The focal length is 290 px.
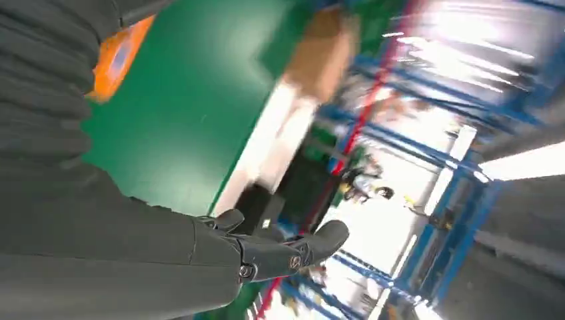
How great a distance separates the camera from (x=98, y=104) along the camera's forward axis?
355 millimetres

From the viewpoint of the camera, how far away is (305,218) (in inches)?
68.71

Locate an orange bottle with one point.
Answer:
(120, 57)

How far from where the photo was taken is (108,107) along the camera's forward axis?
0.370m
